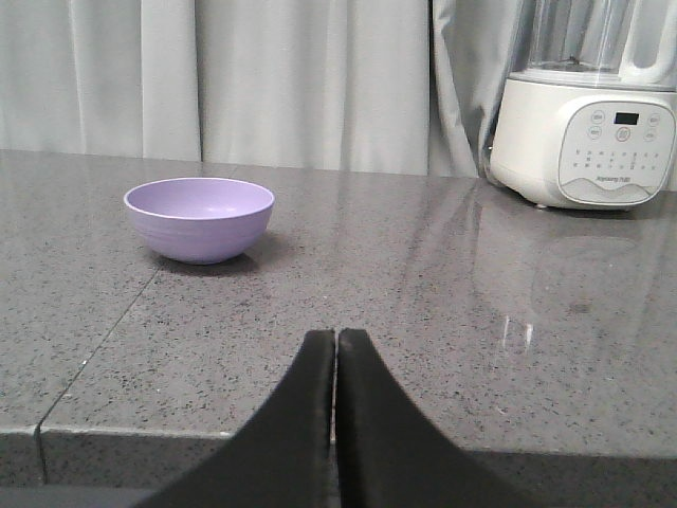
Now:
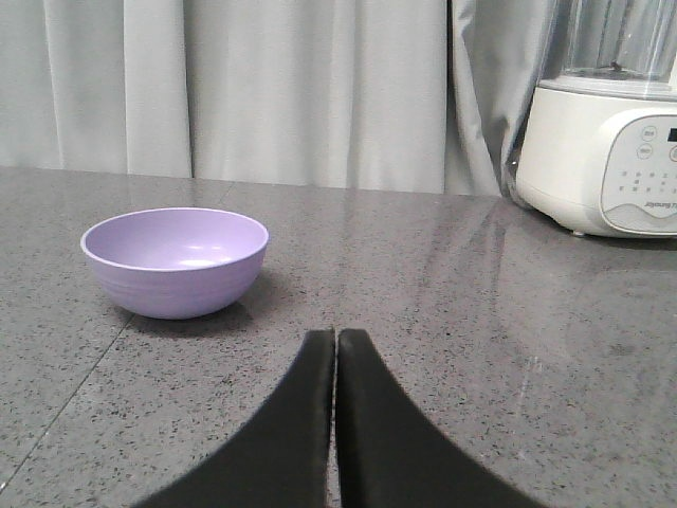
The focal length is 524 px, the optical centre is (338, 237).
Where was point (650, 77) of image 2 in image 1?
[600, 69]
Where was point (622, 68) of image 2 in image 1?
[580, 61]
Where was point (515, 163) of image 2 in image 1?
[491, 147]
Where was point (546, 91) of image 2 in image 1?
[514, 82]
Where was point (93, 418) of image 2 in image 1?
[144, 324]
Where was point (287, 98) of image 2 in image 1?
[286, 90]
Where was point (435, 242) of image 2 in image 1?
[416, 212]
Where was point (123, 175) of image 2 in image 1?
[139, 158]
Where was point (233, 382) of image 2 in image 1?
[249, 304]
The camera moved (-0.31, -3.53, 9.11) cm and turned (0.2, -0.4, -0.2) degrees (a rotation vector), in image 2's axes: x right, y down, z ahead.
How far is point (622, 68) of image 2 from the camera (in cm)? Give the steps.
Same point in image 1: (580, 61)
Lens distortion: small
Without the rotation = (580, 61) rotated by (-0.2, 0.4, 0.2) degrees = (585, 63)
Disparity in x = 585 - 622 = -37 px
Pixels from centre = 585 - 338 = 247 px
Depth = (focal length * move right - pixels from centre * move ahead) / disparity = (524 * (-0.31) - 247 * 9.11) / (-37) = (-162.44 - 2250.17) / (-37) = -2412.61 / (-37) = 65.2 cm
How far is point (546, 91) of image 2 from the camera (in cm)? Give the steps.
Same point in image 1: (514, 82)
Lens distortion: small
Without the rotation = (514, 82) rotated by (-0.2, 0.4, 0.2) degrees = (518, 84)
Disparity in x = 518 - 546 = -28 px
Pixels from centre = 518 - 338 = 180 px
Depth = (focal length * move right - pixels from centre * move ahead) / disparity = (524 * (-0.31) - 180 * 9.11) / (-28) = (-162.44 - 1639.8) / (-28) = -1802.24 / (-28) = 64.4 cm
